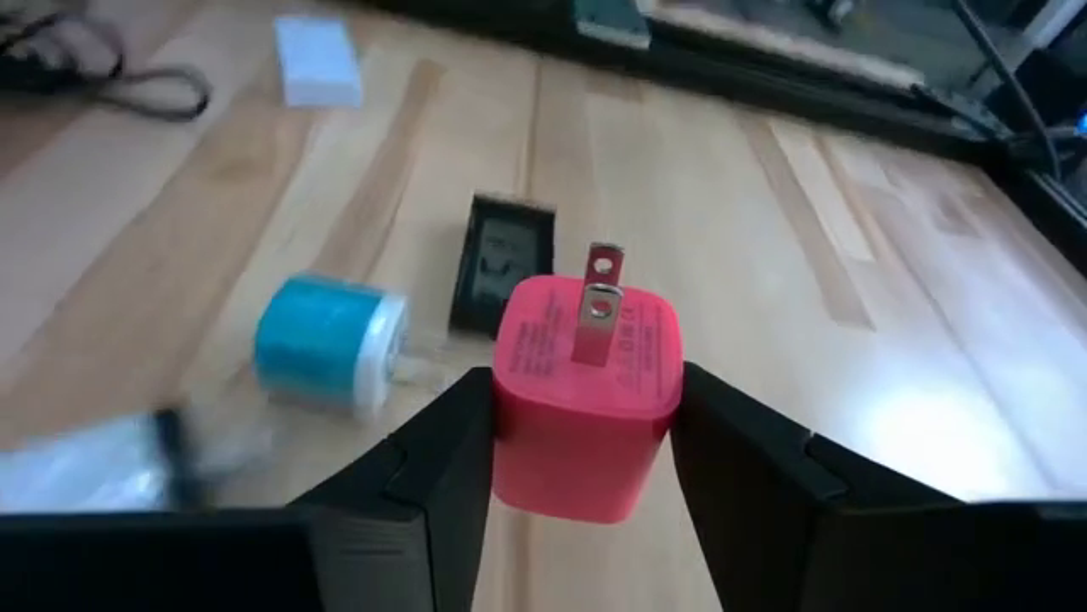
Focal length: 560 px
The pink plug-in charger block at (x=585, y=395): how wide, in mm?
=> Roughly 30 millimetres.
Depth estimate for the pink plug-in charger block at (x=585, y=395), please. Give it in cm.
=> Somewhere near 9.2 centimetres.
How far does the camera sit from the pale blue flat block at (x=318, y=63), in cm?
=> Close to 26.1 centimetres.
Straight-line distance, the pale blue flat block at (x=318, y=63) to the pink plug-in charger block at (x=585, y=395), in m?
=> Around 0.240 metres, point to point.
